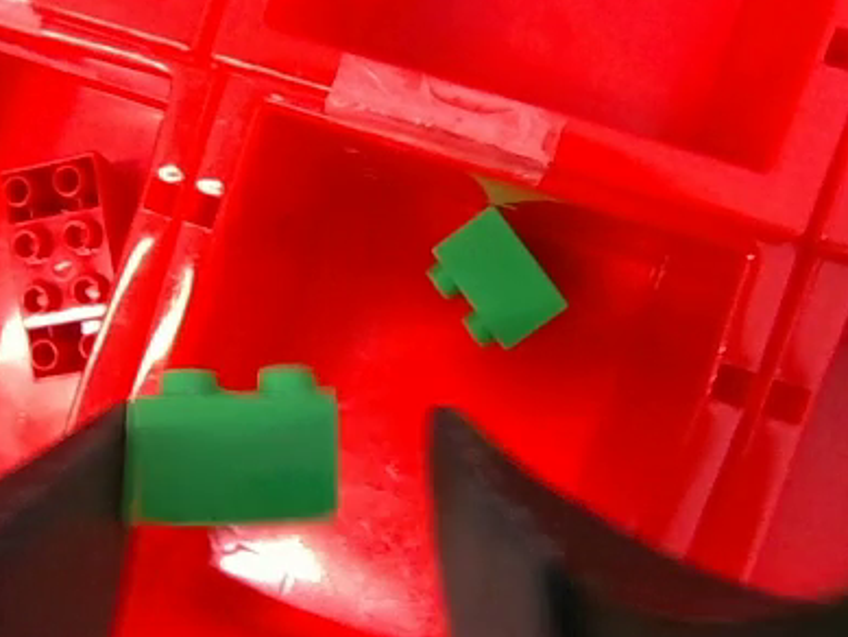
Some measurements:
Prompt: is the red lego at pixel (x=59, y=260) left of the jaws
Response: Yes.

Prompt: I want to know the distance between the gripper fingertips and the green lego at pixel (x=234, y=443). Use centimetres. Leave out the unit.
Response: 2.3

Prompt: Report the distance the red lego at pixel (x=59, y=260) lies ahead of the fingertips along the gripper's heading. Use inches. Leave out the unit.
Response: 3.5

